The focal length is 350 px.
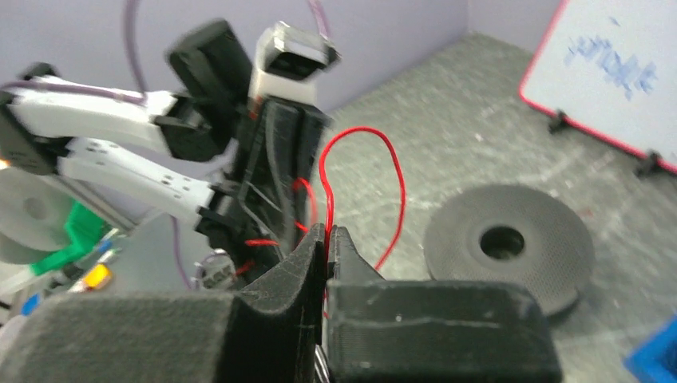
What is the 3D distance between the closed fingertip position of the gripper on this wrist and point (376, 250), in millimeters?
435

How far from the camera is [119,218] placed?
0.790 meters

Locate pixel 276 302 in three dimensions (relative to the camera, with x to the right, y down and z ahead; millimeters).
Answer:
(-13, 22, 68)

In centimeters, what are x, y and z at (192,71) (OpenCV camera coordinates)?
(-14.5, -11.3, 32.8)

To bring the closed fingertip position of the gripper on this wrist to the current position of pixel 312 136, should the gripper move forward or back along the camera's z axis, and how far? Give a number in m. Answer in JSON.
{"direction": "forward", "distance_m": 0.151}

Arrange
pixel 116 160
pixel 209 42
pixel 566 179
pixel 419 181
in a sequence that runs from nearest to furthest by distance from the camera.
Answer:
pixel 209 42 → pixel 116 160 → pixel 566 179 → pixel 419 181

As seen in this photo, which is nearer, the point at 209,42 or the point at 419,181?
the point at 209,42

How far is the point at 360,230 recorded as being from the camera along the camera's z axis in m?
0.610

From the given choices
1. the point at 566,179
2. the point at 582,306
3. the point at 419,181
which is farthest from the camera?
the point at 419,181

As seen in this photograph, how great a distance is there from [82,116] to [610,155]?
74.9 centimetres

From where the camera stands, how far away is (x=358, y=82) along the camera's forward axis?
2.891 ft

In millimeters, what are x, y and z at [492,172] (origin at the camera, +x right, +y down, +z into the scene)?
(259, -30, 602)

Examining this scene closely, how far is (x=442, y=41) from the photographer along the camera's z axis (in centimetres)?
92.9

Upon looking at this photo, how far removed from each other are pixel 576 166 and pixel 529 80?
19.4 centimetres

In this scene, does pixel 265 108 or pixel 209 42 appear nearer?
pixel 265 108

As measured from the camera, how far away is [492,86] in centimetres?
75.3

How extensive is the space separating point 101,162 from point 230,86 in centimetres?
27.1

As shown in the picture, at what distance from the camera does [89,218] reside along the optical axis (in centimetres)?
79.3

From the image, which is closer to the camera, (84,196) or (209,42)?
(209,42)

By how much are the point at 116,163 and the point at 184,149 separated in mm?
164

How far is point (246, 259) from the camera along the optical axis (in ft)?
2.000

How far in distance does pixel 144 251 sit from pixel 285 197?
614 mm

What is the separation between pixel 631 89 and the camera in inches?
20.22

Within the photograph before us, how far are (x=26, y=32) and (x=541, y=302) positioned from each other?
0.838 meters

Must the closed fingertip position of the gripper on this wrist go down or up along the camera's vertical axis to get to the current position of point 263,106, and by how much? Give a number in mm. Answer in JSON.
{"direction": "up", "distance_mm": 87}

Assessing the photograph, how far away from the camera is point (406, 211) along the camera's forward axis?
0.608 m

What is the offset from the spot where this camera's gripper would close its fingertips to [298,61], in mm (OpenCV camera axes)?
(-31, -120, 124)
